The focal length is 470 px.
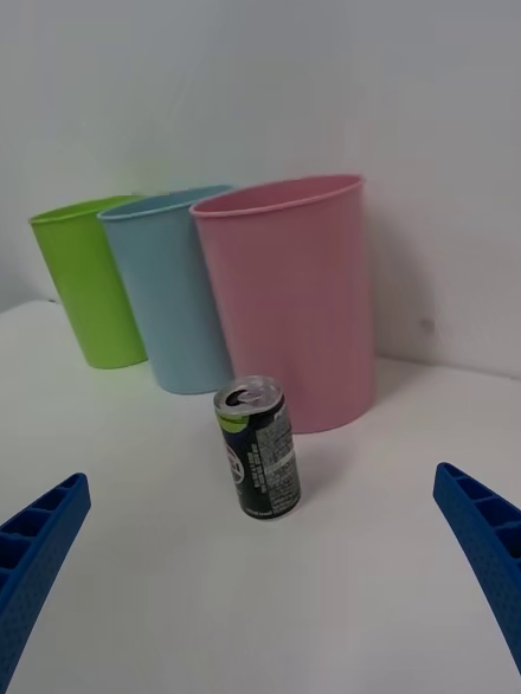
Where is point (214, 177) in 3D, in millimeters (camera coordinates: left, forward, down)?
(59, 607, -221)

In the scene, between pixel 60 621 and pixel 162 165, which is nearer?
pixel 60 621

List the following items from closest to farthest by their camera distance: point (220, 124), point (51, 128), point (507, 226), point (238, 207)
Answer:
point (507, 226), point (238, 207), point (220, 124), point (51, 128)

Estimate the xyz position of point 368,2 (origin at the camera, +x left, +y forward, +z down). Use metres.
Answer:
(-0.097, 0.413, -0.308)

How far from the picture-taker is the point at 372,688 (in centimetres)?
24.6

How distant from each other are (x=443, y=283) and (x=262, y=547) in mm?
322

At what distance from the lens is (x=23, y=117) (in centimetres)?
80.4

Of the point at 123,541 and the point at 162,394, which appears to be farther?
the point at 162,394

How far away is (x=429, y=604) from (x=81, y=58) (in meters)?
0.770

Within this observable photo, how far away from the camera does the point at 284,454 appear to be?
35.1cm

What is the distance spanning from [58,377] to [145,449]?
27.7 cm

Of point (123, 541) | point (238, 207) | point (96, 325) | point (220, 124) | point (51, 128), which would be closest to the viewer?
point (123, 541)

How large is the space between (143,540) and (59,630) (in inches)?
3.24

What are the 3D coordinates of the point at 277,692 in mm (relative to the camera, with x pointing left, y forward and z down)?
(-9, 252, 191)

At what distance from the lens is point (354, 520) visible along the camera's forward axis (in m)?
0.351

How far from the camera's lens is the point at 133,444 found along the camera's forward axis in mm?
493

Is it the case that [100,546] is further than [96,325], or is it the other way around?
[96,325]

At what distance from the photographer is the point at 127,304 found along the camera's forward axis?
635mm

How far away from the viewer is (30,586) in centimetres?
9.9

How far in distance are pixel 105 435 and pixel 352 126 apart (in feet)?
1.381

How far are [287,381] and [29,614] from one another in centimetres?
34.6

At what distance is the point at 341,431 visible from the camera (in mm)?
453

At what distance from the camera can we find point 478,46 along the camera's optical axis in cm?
38.2
